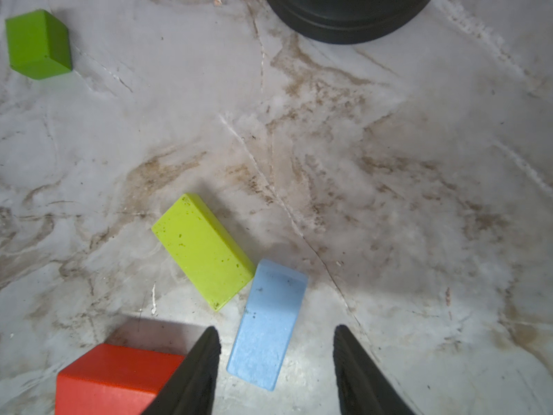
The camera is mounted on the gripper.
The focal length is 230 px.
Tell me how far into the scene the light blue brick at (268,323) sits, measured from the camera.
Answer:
12.8 cm
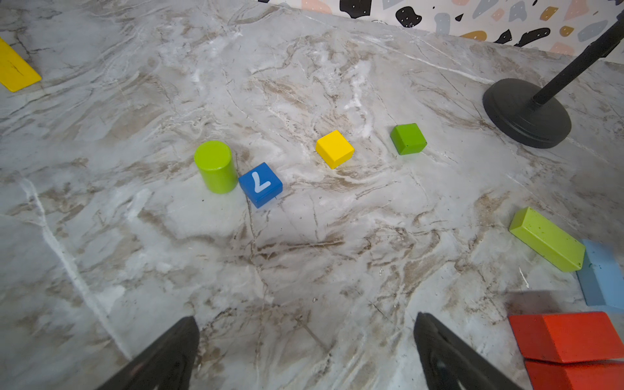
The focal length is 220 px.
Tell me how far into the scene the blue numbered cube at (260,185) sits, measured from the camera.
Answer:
20.2 cm
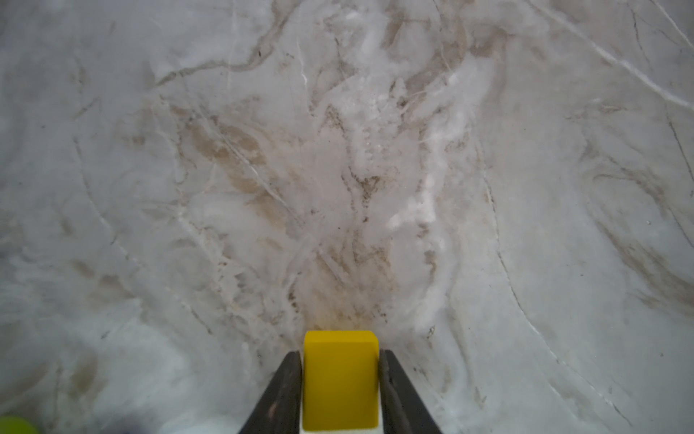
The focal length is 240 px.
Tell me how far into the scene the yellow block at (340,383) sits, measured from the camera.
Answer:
8.6 cm
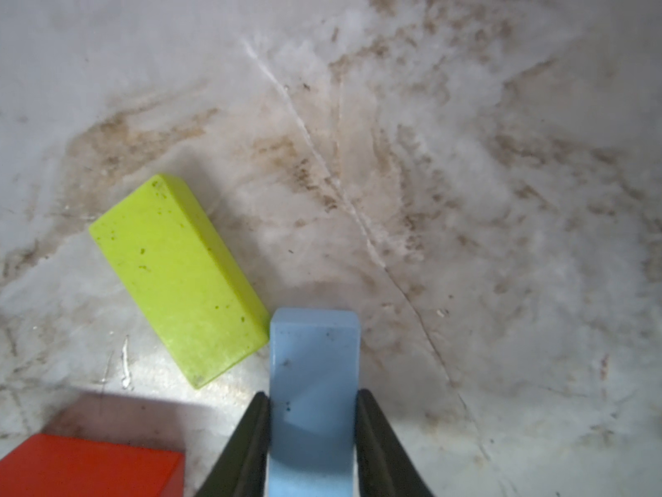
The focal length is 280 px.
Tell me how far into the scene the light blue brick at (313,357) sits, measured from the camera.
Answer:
8.9 cm
